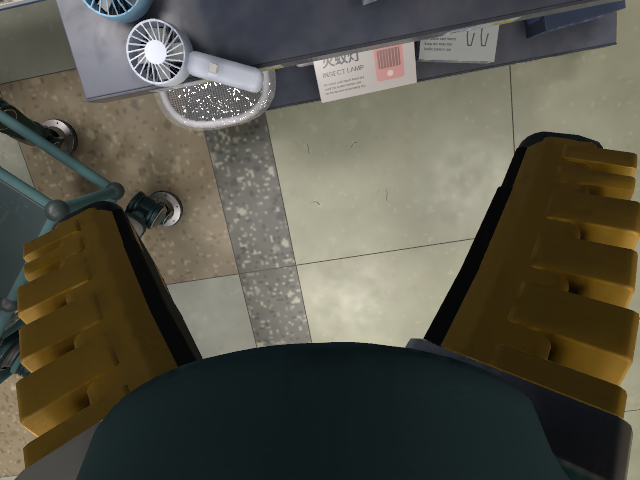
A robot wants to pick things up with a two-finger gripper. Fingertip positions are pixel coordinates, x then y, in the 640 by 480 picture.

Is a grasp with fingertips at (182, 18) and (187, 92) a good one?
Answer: Yes

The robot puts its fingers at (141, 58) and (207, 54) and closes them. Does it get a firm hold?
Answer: No

